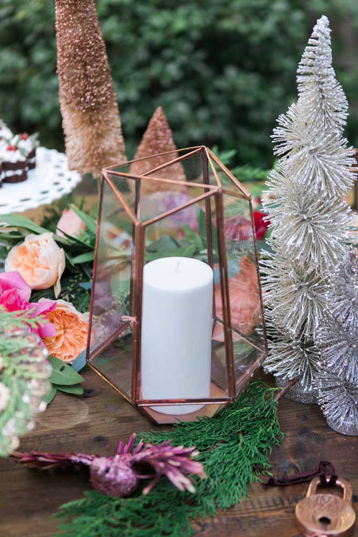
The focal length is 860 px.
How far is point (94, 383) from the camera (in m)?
0.96
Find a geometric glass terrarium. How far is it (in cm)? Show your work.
Pixel: (176, 285)
Endpoints: (172, 152), (179, 419)
Apparent size = sqrt((179 - 172)^2 + (419 - 152)^2) = 267 px
Physical size: about 26.7 cm
Depth = focal length * physical size / apparent size = 860 * 26.7 / 267 = 86.0 cm
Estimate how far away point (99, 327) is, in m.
0.90
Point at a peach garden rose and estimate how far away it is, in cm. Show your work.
Pixel: (38, 261)
Endpoints: (16, 245), (60, 279)
Apparent size = sqrt((60 - 16)^2 + (279 - 245)^2) = 56 px
Physical size: about 6.6 cm
Depth = focal length * physical size / apparent size = 860 * 6.6 / 56 = 101.4 cm
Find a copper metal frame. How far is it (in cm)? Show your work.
Pixel: (139, 266)
Endpoints: (178, 150), (180, 404)
Apparent size = sqrt((180 - 178)^2 + (404 - 150)^2) = 254 px
Physical size: about 24.0 cm
Depth = focal length * physical size / apparent size = 860 * 24.0 / 254 = 81.3 cm
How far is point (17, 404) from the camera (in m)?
0.76
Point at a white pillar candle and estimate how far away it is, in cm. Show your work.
Pixel: (176, 331)
Endpoints: (175, 414), (177, 257)
Apparent size = sqrt((177 - 175)^2 + (414 - 257)^2) = 157 px
Physical size: about 15.4 cm
Depth = focal length * physical size / apparent size = 860 * 15.4 / 157 = 84.4 cm
